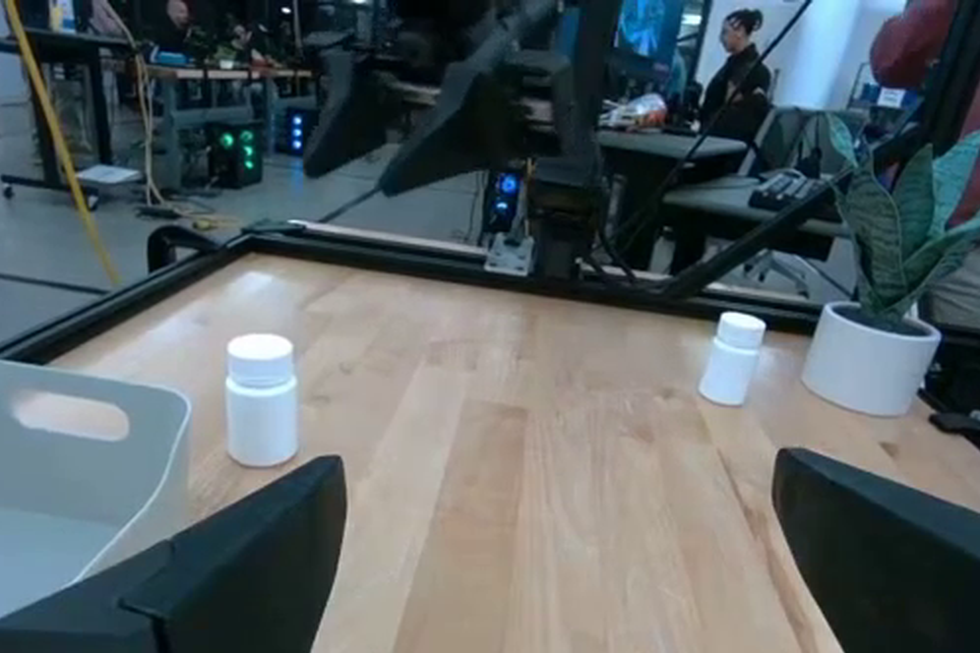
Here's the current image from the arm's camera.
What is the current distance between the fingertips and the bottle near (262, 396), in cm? 29.3 centimeters
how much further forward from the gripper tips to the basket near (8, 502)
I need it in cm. 18.0 centimeters
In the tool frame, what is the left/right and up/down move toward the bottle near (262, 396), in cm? 14.5 centimeters left, then 8.8 centimeters down
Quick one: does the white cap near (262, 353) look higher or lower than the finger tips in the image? higher
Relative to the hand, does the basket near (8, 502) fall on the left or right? left
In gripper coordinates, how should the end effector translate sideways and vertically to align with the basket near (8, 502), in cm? 26.0 centimeters left, then 12.2 centimeters down
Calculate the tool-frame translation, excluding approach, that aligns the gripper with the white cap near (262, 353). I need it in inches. 5.6 inches left, then 2.5 inches down
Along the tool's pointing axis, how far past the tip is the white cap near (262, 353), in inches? 9.5 inches
